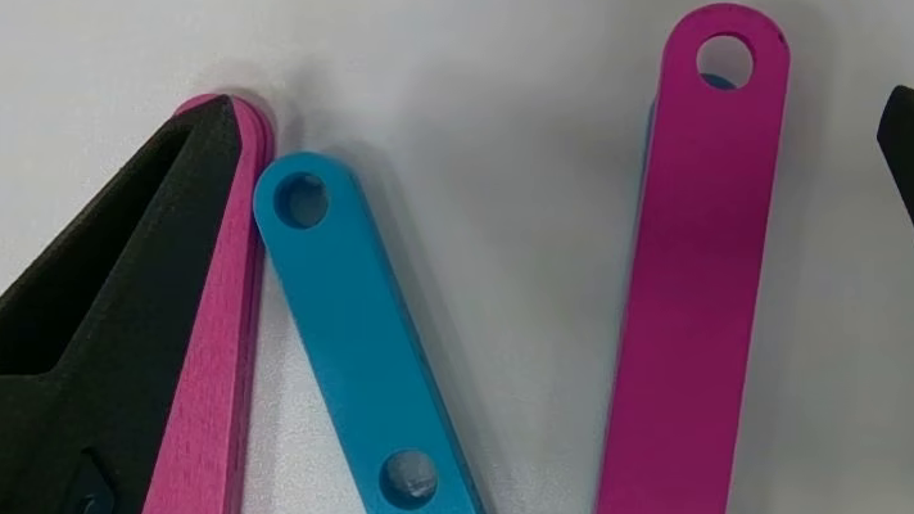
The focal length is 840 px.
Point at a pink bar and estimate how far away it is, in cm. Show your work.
Position in the image: (715, 127)
Opposite edges: (627, 295), (752, 313)
Apparent span = sqrt((752 - 627)^2 + (313 - 295)^2) = 126 px
True span: about 1.9 cm
Depth = focal length * true span / apparent span = 840 * 1.9 / 126 = 12.7 cm
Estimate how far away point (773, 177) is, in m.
0.143
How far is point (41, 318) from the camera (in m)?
0.087
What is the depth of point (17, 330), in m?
0.084
